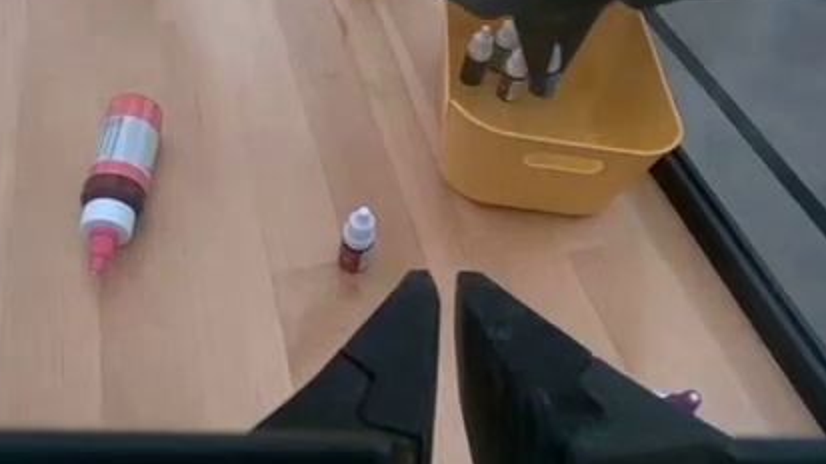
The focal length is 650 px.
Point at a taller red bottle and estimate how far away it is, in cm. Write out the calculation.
Position in the image: (119, 181)
Endpoints: (89, 175), (146, 193)
Size in the image = √((146 - 89)² + (193 - 175)²) = 60 px
Actual size ≈ 3.2 cm
Distance = focal length × actual size / size in the image = 650 × 3.2 / 60 = 34.7 cm
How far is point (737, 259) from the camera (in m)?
0.422
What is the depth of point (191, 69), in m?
0.479
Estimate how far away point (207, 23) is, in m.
0.516
